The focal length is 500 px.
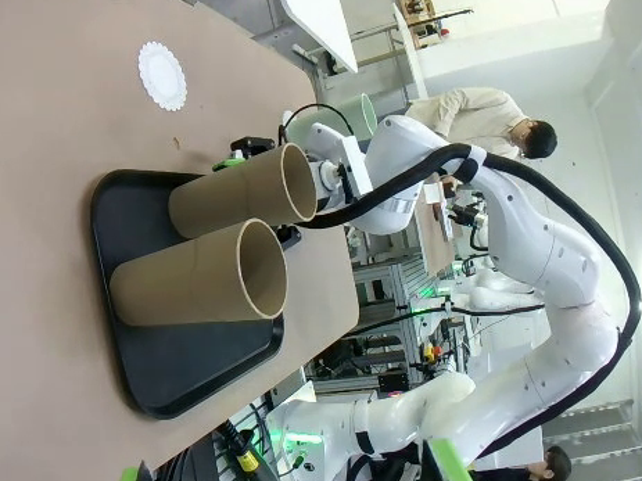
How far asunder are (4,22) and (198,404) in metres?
0.438

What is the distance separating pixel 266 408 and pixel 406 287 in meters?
1.632

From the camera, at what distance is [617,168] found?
3.763 m

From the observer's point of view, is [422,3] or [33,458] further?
[422,3]

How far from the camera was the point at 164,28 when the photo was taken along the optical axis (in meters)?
0.585

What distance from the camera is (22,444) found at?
32.0 centimetres

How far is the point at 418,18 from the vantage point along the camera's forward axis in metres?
3.520

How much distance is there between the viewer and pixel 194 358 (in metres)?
0.544

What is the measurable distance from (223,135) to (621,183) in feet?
13.415

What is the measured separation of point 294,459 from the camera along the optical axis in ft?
3.239

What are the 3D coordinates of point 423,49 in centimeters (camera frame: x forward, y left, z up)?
(359.2, -78.4, 145.9)

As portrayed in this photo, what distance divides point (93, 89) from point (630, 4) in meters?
3.772

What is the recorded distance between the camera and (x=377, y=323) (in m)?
2.504

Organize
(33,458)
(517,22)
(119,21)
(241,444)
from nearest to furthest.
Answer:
(33,458), (119,21), (241,444), (517,22)

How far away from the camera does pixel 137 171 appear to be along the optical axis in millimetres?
496

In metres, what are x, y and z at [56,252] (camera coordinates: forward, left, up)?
(0.391, 0.227, -0.008)

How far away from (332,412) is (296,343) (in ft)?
1.039

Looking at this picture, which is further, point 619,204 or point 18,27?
point 619,204

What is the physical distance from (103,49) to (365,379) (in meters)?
2.632

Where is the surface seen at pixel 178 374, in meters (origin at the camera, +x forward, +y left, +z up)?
(0.511, 0.153, -0.143)

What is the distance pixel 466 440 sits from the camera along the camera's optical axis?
78.9cm

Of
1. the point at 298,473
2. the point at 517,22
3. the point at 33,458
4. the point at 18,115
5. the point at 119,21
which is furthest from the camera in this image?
the point at 517,22

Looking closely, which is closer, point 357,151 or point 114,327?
point 114,327
